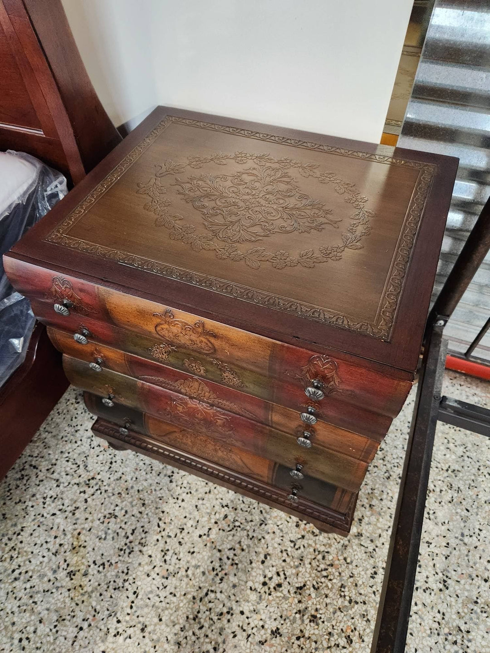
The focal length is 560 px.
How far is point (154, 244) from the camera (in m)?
0.837
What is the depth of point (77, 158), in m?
1.031
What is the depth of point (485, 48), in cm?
88.9
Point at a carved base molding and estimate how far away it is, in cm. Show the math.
Position in the image: (227, 479)
Edge pixels: (94, 426), (349, 525)
Apparent span = sqrt((349 - 94)**2 + (525 - 426)**2) = 274 px
Physical span ~ 54.0 cm
Depth = focal length * physical span / apparent span = 560 * 54.0 / 274 = 110.4 cm
